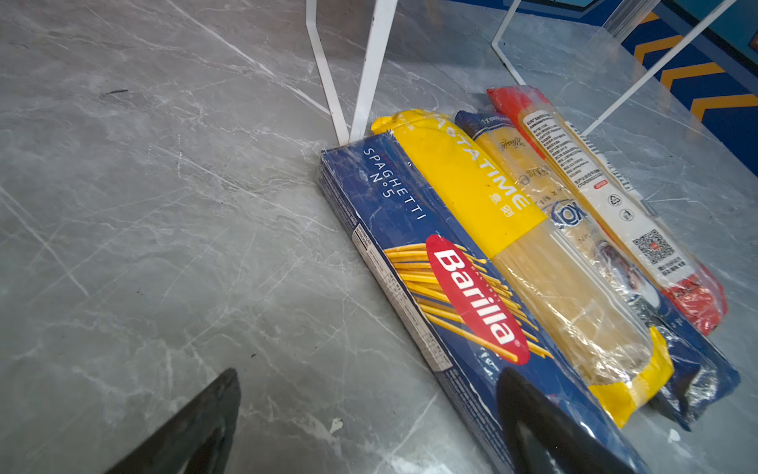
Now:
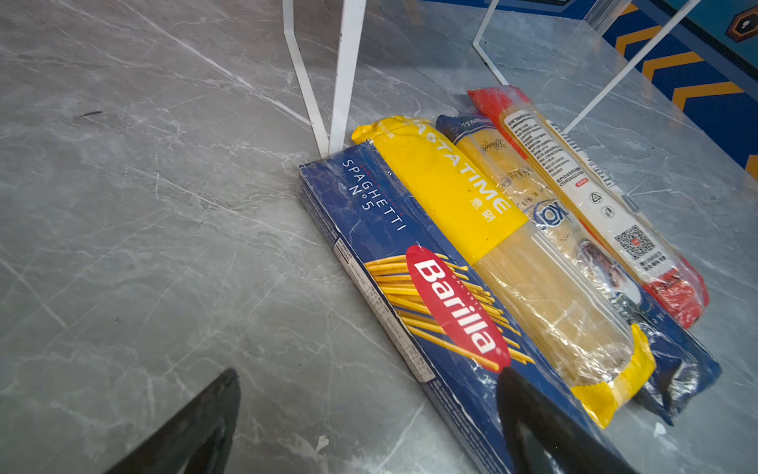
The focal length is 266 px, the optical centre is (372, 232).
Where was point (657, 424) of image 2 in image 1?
[672, 431]
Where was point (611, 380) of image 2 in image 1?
[629, 381]
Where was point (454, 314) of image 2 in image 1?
[473, 304]
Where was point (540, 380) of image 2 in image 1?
[558, 375]
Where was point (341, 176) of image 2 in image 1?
[362, 163]
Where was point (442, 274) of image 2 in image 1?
[461, 264]
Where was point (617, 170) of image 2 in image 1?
[634, 176]
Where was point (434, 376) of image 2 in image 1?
[451, 364]
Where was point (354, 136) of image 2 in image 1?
[374, 127]
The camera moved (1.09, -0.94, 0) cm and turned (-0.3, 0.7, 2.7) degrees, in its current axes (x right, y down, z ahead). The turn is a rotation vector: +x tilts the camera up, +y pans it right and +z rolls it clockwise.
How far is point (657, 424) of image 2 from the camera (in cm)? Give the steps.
Same point in image 1: (672, 431)
Lens distortion: small, but non-square pixels can throw off triangulation
Depth by eye ~ 19.9 cm
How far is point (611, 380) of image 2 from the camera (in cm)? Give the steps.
Same point in image 1: (629, 381)
Lens distortion: small, but non-square pixels can throw off triangulation
Depth by eye ~ 16.7 cm
